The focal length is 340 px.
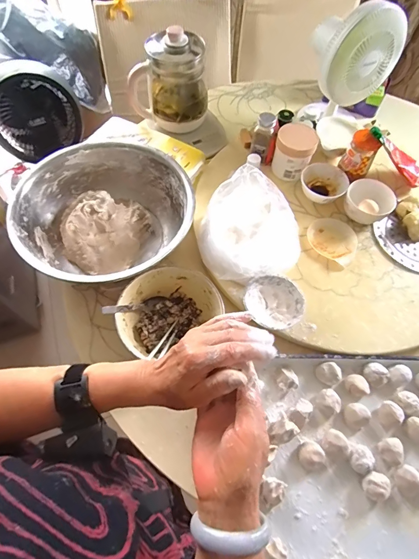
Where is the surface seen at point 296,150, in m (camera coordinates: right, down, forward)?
(0.208, -0.309, 0.799)

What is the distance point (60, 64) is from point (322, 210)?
1023 millimetres

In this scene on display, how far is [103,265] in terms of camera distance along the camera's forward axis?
76.4cm

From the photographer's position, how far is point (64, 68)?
3.807 feet

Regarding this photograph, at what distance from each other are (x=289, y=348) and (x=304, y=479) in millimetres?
232

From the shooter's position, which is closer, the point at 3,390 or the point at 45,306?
the point at 3,390

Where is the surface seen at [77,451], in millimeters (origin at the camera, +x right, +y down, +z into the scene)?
(-140, 182, 355)

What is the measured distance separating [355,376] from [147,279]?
0.454 metres

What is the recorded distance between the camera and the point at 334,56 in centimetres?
78.8

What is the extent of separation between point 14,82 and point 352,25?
835 millimetres

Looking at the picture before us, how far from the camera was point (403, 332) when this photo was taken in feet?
2.230

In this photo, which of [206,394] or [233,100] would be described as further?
[233,100]

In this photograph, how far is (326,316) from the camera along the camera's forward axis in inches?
27.52

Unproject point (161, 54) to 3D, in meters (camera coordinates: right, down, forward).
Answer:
(-0.120, -0.561, 0.835)

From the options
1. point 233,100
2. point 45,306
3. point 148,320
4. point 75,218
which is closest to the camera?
point 148,320

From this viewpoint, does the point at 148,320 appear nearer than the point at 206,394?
No

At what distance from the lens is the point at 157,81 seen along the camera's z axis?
930 mm

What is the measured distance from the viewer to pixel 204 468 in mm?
310

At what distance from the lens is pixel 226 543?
272mm

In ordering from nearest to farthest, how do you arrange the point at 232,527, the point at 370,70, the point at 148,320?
the point at 232,527 → the point at 148,320 → the point at 370,70

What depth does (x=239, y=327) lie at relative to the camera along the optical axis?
14.26 inches

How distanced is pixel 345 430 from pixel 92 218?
0.673m

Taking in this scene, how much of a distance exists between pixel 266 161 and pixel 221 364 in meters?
0.699
